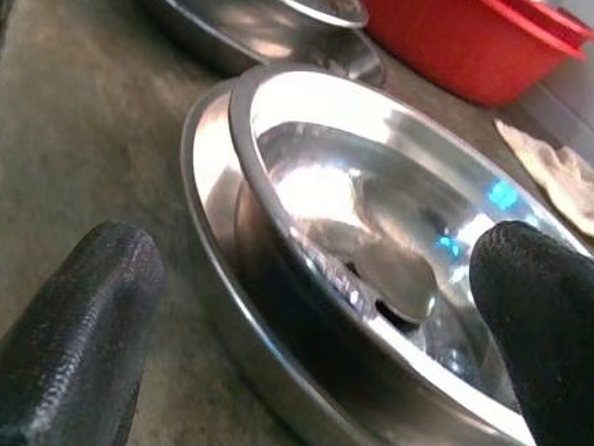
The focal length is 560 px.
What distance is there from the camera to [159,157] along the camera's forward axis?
0.209m

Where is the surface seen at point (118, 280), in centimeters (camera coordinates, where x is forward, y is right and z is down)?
(7.8, -2.5, 0.8)

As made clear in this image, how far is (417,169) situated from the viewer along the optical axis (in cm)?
23.6

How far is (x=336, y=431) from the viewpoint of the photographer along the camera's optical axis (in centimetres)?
12.9

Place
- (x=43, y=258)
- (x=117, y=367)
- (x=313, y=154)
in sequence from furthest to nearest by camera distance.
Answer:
(x=313, y=154) > (x=43, y=258) > (x=117, y=367)

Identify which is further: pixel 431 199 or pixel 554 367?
pixel 431 199

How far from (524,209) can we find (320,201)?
0.085m

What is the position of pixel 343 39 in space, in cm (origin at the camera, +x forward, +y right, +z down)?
(32.8, 2.8, -11.1)

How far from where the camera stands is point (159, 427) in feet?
0.437

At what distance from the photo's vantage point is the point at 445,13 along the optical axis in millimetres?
491

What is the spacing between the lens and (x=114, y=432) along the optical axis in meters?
0.076

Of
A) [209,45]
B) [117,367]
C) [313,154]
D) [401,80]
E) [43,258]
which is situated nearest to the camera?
[117,367]

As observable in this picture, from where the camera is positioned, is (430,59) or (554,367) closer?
(554,367)

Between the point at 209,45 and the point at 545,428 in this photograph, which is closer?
the point at 545,428

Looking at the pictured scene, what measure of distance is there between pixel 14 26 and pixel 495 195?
0.700 feet

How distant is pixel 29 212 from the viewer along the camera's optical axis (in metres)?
0.157

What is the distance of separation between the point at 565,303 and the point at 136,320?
0.203 feet

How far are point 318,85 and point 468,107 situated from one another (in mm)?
374

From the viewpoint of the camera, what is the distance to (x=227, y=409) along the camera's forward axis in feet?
0.483

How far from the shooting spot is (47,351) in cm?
6.2

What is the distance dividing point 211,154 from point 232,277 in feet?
0.155

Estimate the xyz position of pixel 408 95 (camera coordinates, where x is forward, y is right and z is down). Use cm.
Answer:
(46.6, 9.4, -10.8)

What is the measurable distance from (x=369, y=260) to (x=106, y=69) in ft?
0.455
